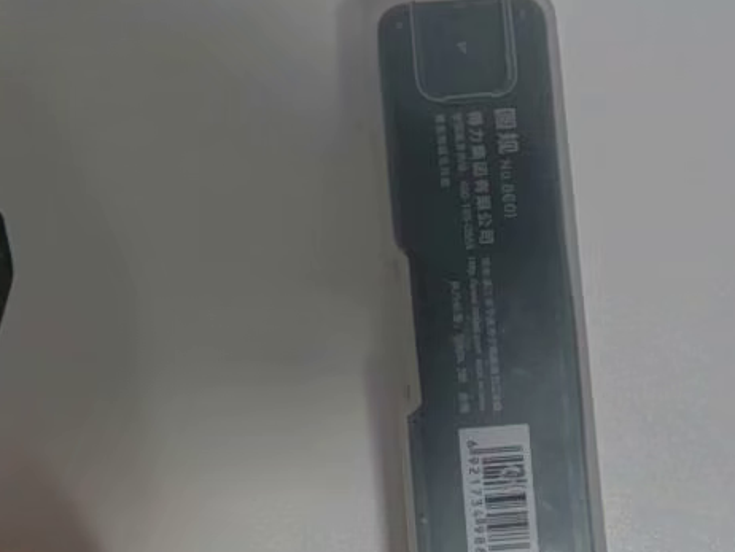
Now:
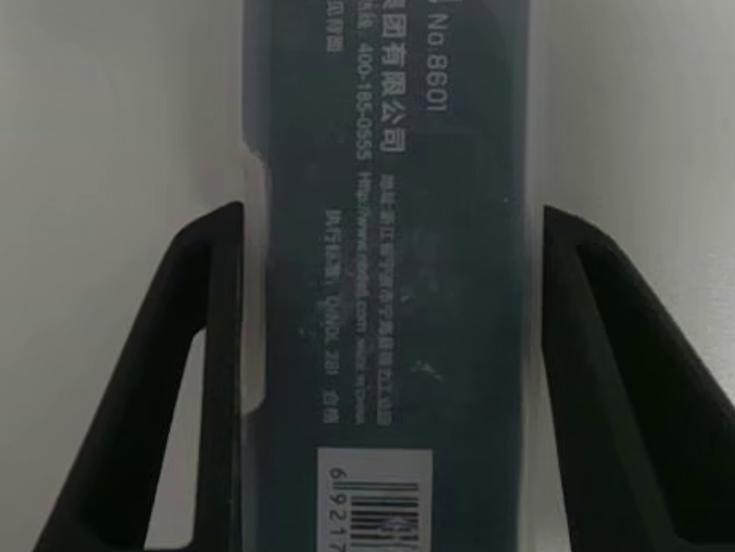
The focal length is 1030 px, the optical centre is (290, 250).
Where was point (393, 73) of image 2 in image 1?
[482, 197]
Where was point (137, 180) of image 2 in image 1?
[310, 274]
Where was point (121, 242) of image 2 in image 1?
[301, 315]
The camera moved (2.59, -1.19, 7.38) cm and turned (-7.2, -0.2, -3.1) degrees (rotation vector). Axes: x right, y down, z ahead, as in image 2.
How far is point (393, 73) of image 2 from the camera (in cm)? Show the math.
Same point in image 1: (482, 197)
Lens distortion: small
Corrected for the turn = (482, 197) rotated by (7.2, 0.2, 3.1) degrees = (495, 76)
Parallax in x = 495 - 393 = 102 px
Pixels from centre = 495 - 290 = 205 px
Depth = (focal length · move right - pixels from centre · move ahead) / parallax = (1030 · 2.59 - 205 · 7.38) / 102 = (2667.7 - 1512.9) / 102 = 1154.8 / 102 = 11.3 cm
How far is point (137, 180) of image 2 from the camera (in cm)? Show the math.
Same point in image 1: (310, 274)
Lens distortion: small
Corrected for the turn = (310, 274) rotated by (7.2, 0.2, 3.1) degrees = (316, 145)
Parallax in x = 316 - 137 = 179 px
Pixels from centre = 316 - 290 = 26 px
Depth = (focal length · move right - pixels from centre · move ahead) / parallax = (1030 · 2.59 - 26 · 7.38) / 179 = (2667.7 - 191.88) / 179 = 2475.82 / 179 = 13.8 cm
